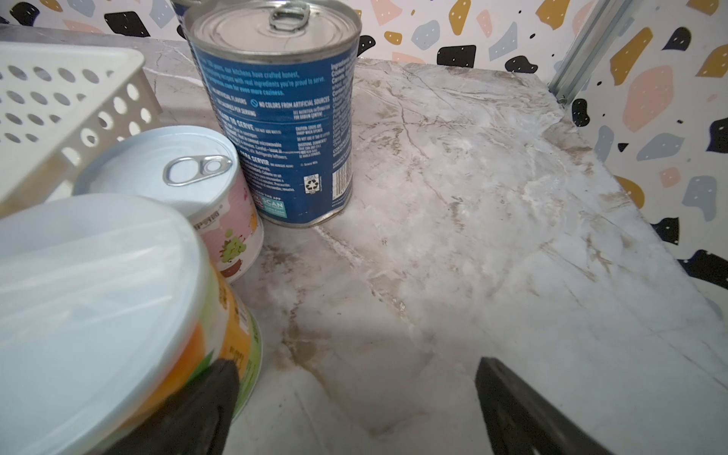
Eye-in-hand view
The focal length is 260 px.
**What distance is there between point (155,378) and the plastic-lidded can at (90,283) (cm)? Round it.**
roughly 3 centimeters

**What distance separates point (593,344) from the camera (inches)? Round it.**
roughly 6 inches

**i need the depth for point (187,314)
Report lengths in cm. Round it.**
roughly 7 centimeters

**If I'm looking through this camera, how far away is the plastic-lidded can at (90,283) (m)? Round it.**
roughly 0.07 meters

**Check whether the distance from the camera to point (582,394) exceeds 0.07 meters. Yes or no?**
yes

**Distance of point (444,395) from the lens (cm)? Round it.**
roughly 14 centimeters

